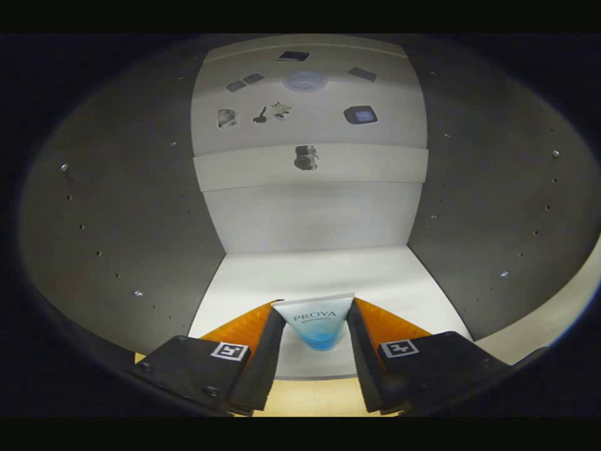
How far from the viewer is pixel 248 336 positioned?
0.302 feet

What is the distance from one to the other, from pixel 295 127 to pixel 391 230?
0.874ft

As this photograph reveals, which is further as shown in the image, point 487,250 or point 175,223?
point 175,223

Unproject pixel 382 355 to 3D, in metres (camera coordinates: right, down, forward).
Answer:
(0.033, 0.062, 0.064)

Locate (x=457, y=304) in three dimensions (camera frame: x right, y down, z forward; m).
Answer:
(0.211, 0.121, 0.196)

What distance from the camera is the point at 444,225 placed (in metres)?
0.24

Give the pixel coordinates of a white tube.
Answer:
(315, 321)

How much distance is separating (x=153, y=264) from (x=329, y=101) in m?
0.34

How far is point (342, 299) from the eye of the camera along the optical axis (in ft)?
0.44

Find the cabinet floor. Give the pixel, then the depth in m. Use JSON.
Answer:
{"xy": [316, 269], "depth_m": 0.337}

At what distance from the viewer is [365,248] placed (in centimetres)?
37.9

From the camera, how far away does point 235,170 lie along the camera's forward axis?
0.31m

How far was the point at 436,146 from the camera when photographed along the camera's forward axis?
0.23m

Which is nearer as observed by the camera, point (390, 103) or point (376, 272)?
point (390, 103)

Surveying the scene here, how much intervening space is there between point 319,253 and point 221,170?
0.789 feet

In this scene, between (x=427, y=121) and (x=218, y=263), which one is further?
(x=218, y=263)

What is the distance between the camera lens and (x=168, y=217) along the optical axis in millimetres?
235

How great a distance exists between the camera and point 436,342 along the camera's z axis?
60 millimetres

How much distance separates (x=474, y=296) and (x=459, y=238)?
8.9cm
